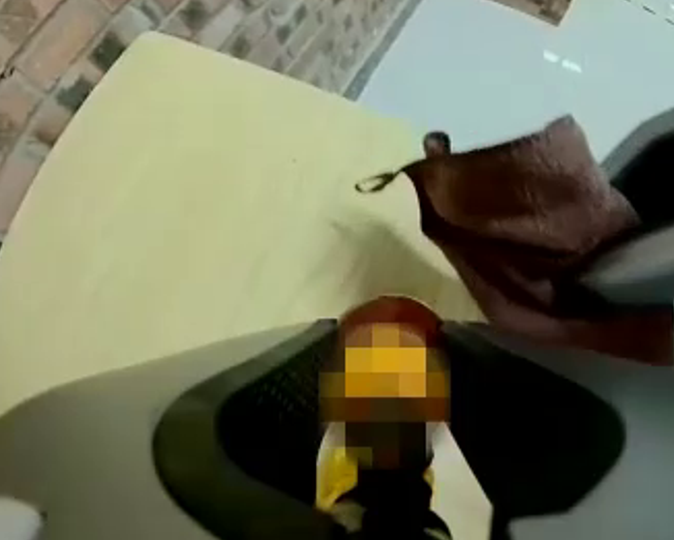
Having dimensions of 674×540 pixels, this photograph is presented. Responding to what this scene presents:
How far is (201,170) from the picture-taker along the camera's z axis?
0.27 m

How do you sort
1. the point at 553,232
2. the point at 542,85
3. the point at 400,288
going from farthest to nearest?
the point at 542,85 → the point at 400,288 → the point at 553,232

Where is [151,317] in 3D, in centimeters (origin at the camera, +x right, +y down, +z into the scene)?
(-16.0, 4.8, 26.8)

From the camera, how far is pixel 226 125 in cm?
27.3

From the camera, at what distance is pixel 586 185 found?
0.272 ft

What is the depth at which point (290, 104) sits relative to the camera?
263 mm

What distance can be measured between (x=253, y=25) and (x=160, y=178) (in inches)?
15.80

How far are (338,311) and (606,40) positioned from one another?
5.744 feet

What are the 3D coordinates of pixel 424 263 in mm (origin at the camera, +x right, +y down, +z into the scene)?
(66, -3, 234)

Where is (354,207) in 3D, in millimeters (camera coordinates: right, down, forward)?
(14, -49, 246)

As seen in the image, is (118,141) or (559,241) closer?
(559,241)

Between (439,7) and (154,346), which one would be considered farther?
(439,7)

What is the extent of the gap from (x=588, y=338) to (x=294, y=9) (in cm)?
73.3

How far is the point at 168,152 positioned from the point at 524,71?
1.31m

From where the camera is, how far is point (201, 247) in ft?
0.87

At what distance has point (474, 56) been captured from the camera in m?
0.97

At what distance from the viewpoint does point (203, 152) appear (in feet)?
0.90

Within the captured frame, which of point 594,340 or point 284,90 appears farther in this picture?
point 284,90

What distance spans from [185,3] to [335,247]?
431 mm

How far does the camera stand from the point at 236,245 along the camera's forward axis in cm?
26.0

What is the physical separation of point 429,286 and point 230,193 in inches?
7.21

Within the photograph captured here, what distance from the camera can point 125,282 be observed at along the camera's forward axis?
276 mm

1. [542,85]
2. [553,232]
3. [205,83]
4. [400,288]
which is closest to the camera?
[553,232]
